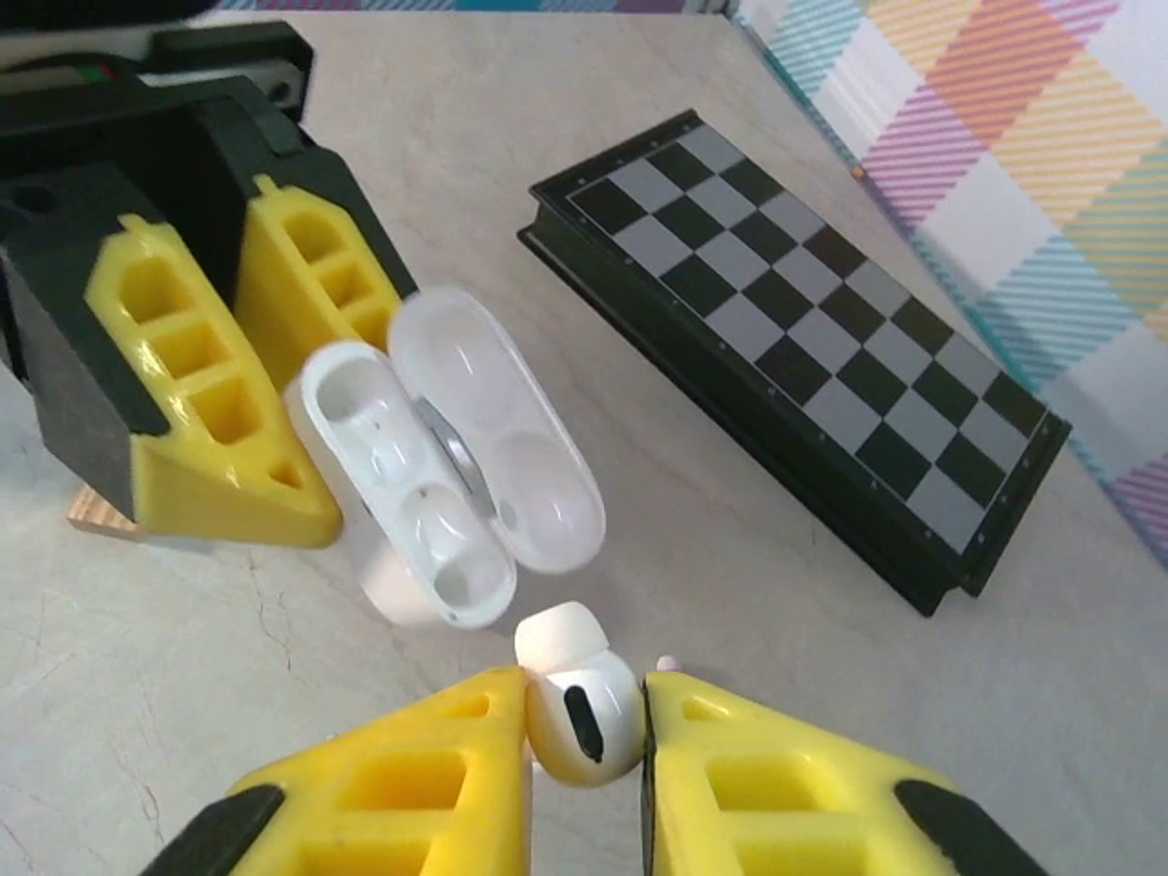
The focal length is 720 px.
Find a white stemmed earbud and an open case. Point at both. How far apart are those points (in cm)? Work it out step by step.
White stemmed earbud: at (581, 709), depth: about 8.4 cm
Open case: at (427, 479), depth: about 13.7 cm
Offset across the image: about 3.8 cm
Depth offset = 13.7 - 8.4 = 5.3 cm
Distance = sqrt(offset across the image^2 + depth offset^2) = sqrt(3.8^2 + 5.3^2) = 6.5 cm
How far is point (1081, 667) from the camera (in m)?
0.436
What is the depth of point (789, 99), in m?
0.678
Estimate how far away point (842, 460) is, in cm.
41.2
